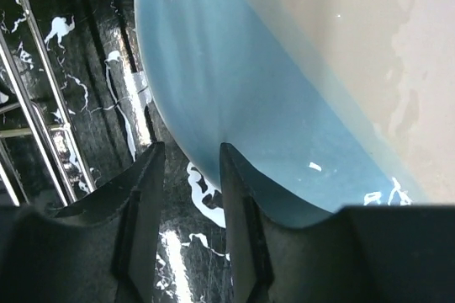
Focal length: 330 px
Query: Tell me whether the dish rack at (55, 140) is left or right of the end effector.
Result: Left.
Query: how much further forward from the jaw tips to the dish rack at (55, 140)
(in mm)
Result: Roughly 24 mm.
